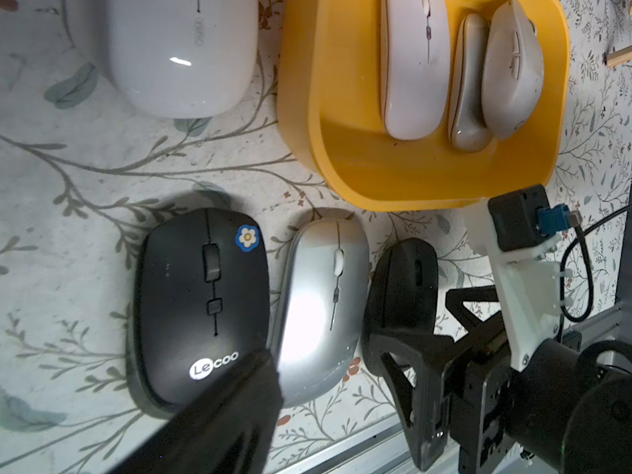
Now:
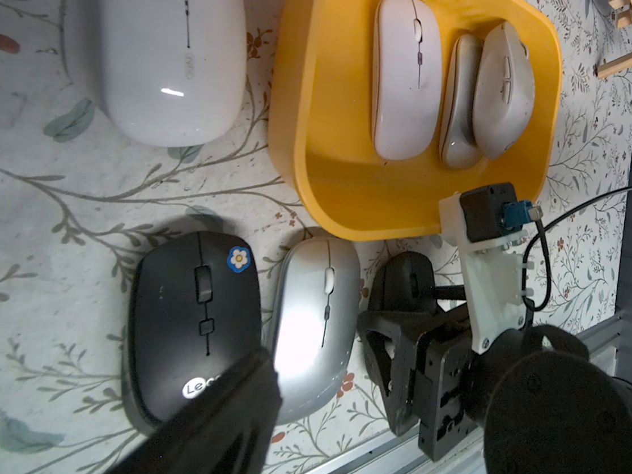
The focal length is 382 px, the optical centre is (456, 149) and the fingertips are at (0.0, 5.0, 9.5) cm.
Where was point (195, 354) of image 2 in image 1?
[203, 334]
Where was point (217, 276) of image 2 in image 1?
[225, 254]
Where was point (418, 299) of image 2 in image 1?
[421, 287]
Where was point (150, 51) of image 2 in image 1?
[157, 14]
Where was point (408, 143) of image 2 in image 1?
[418, 123]
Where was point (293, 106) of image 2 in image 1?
[305, 76]
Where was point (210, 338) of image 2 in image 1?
[218, 318]
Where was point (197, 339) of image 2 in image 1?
[205, 319]
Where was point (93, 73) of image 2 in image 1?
[97, 36]
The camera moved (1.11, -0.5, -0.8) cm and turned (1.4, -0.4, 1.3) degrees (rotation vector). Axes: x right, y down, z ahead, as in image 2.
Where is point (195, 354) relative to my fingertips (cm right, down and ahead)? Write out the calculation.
Same point in image 1: (203, 334)
Lens distortion: small
Without the rotation = (203, 334) rotated by (-1.4, 0.4, -1.3) degrees = (208, 351)
Shift in x = 208 − 195 = 13 px
Pixels from centre = 208 − 456 = -248 px
Depth = (focal length × move right − pixels from centre × move ahead) / shift = (382 × 1.11 − (-248) × (-0.8)) / 13 = (424.02 − 198.4) / 13 = 225.62 / 13 = 17.4 cm
Right of the camera ≈ -11.9 cm
Down from the camera ≈ 8.8 cm
Offset = (right, down, depth) − fingertips = (-11.9, 8.8, 17.4) − (0.0, 5.0, 9.5) = (-11.9, 3.8, 7.9) cm
Is that point where the fingertips would close? no
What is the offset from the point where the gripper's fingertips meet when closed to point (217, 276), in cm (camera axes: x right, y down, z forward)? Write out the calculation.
Same point in image 1: (225, 254)
Lens distortion: small
Without the rotation = (225, 254) rotated by (-1.4, 0.4, -1.3) degrees = (230, 269)
Shift in x = 230 − 217 = 13 px
Pixels from centre = 230 − 456 = -226 px
Depth = (focal length × move right − pixels from centre × move ahead) / shift = (382 × 1.11 − (-226) × (-0.8)) / 13 = (424.02 − 180.8) / 13 = 243.22 / 13 = 18.7 cm
Right of the camera ≈ -11.7 cm
Down from the camera ≈ 5.8 cm
Offset = (right, down, depth) − fingertips = (-11.7, 5.8, 18.7) − (0.0, 5.0, 9.5) = (-11.7, 0.8, 9.2) cm
Is that point where the fingertips would close? no
